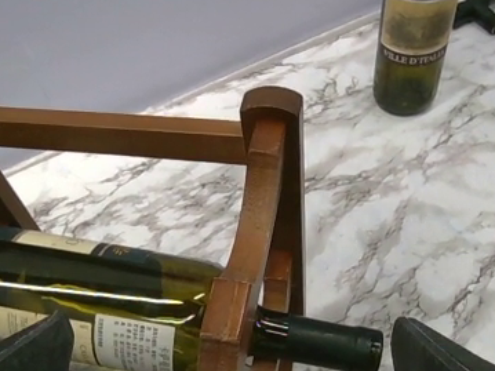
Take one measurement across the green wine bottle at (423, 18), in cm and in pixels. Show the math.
Physical span ≈ 7.0 cm
Endpoints: (381, 14), (452, 22)
Span in the image = √((452 − 381)² + (22 − 14)²) = 71 px
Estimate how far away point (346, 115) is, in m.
0.64
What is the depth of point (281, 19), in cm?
69.7
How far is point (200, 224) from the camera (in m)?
0.56
